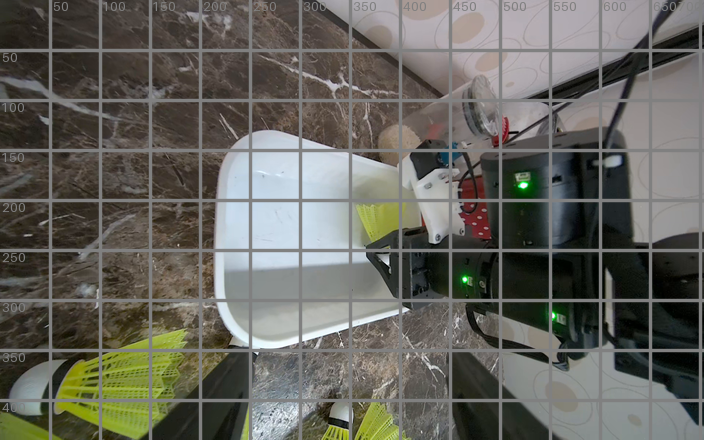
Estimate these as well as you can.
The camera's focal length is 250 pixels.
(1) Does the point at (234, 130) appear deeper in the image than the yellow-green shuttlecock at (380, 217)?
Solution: no
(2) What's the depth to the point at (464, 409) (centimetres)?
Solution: 8.1 centimeters
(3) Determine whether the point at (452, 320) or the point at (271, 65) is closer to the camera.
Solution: the point at (271, 65)
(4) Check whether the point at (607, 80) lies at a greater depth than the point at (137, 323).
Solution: yes
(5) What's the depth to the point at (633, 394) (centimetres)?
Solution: 48.7 centimeters
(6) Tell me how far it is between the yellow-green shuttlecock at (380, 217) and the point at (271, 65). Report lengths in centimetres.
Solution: 20.9 centimeters
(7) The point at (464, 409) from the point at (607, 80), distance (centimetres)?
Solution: 75.4 centimeters
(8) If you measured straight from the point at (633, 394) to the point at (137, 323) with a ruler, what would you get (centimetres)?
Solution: 82.6 centimeters
